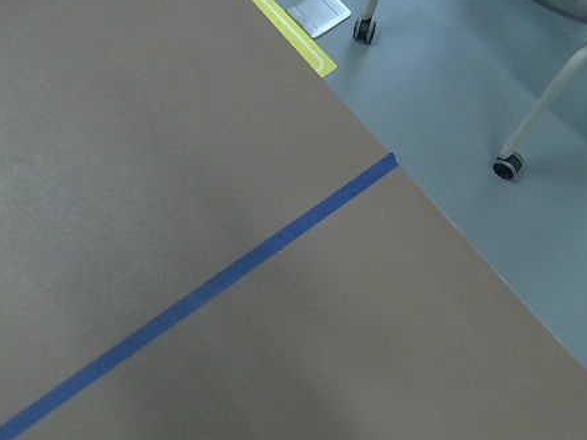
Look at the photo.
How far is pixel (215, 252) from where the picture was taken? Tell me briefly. Depth: 37.3 centimeters.
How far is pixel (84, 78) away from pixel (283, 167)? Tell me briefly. Around 15.3 centimeters.
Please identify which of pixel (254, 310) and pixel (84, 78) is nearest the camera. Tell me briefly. Pixel (254, 310), by the look of it.
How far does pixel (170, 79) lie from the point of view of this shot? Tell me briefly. Maybe 41.9 centimeters.
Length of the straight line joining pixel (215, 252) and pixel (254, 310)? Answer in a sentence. It comes to 4.3 centimeters.
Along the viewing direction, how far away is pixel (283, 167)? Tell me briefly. Around 39.2 centimeters.
